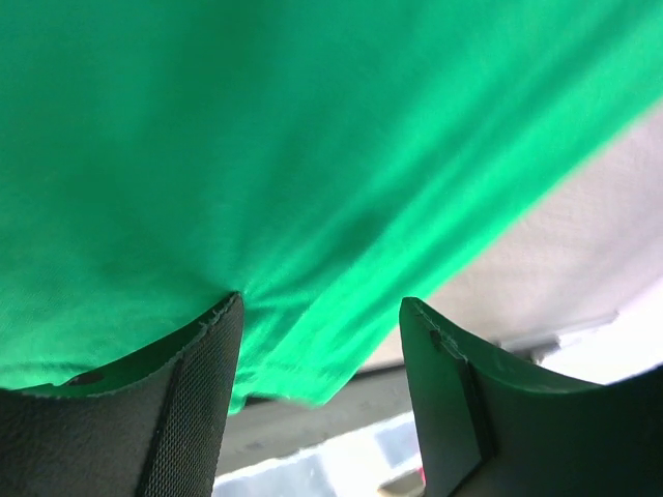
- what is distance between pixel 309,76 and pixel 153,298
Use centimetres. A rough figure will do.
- 8 cm
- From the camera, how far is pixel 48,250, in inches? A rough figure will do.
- 4 in
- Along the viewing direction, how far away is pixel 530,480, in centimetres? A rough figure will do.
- 6 cm
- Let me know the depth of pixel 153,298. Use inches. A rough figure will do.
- 5 in
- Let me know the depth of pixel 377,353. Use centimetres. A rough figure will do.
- 27 cm
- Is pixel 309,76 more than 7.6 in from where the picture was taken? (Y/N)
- N
